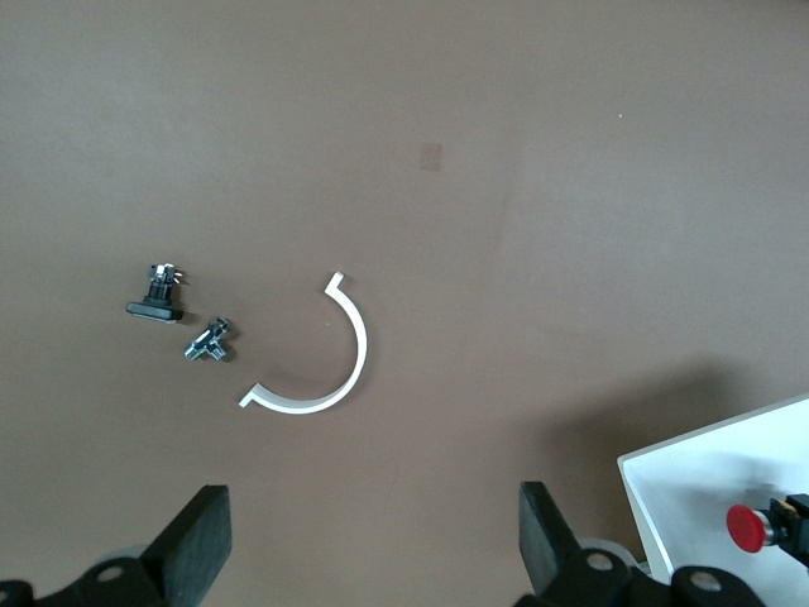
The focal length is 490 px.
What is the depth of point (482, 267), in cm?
56.3
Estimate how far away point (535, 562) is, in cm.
13.1
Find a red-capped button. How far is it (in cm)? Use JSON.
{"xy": [746, 525], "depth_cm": 42.0}
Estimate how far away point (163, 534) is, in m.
0.120
